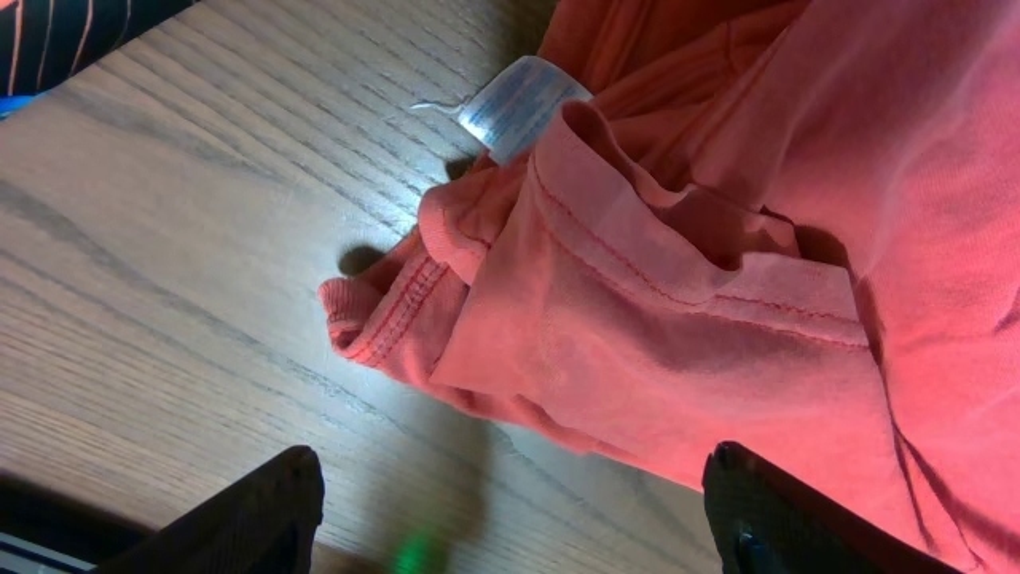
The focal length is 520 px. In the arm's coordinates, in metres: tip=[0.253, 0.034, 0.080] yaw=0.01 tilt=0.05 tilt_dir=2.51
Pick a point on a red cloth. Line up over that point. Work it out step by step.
Red cloth: pixel (724, 273)
Spot straight below the gripper: (517, 337)
Offset right in the image ≈ 0.045 m
Offset up in the image ≈ 0.028 m
Image right, in the arm's axes = (cos(yaw), sin(yaw)) = (cos(0.01), sin(0.01)) = (1.000, 0.010)
Image up, in the arm's axes = (-sin(yaw), cos(yaw)) = (-0.010, 1.000)
Move = offset right × image right + offset up × image up = 0.045 × (1.000, 0.010) + 0.028 × (-0.010, 1.000) = (0.045, 0.028) m
Target = tip + move = (0.253, 0.034) + (0.045, 0.028) = (0.298, 0.062) m
Length of the move = √(0.045² + 0.028²) = 0.053 m
Lined up before moving (within 0.02 m)? 0.053 ≥ 0.02, so no
